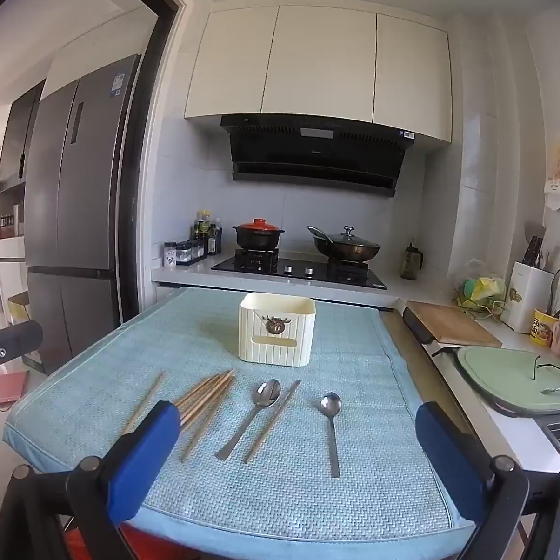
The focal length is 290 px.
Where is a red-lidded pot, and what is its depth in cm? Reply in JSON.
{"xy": [253, 236], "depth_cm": 125.1}
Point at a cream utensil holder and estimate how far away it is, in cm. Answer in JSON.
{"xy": [276, 326], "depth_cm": 58.5}
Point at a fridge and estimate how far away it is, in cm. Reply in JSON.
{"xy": [62, 244], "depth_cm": 102.9}
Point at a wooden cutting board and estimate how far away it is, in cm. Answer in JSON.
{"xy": [449, 324], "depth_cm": 74.0}
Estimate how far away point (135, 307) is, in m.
1.080
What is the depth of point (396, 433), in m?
0.436
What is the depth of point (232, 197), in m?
1.503
